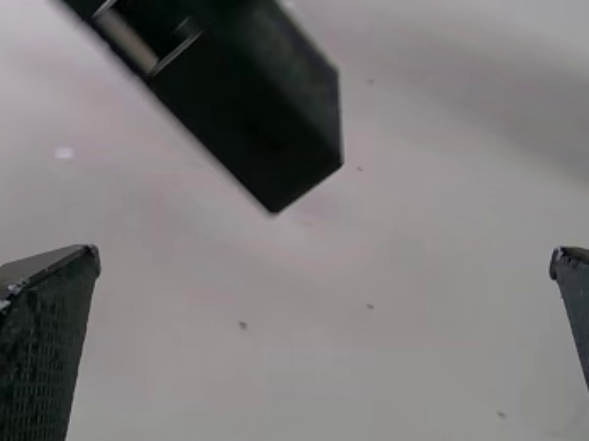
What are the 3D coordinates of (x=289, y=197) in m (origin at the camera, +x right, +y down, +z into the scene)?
(-0.001, -0.005, 0.137)

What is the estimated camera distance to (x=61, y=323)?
85 millimetres

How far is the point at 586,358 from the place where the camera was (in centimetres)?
9.7

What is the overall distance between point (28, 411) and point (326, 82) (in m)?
0.111

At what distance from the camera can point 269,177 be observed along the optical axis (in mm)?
135

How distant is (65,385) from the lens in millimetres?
86

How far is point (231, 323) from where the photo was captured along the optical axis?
0.175 metres

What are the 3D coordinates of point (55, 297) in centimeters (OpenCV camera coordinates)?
(-3.0, 1.0, 8.3)

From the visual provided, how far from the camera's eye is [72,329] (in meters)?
0.091

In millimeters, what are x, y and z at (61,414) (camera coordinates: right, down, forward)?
(-30, 25, 85)

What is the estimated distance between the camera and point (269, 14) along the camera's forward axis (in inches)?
5.92

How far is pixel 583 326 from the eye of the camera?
0.322ft

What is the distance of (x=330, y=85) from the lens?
0.534 feet
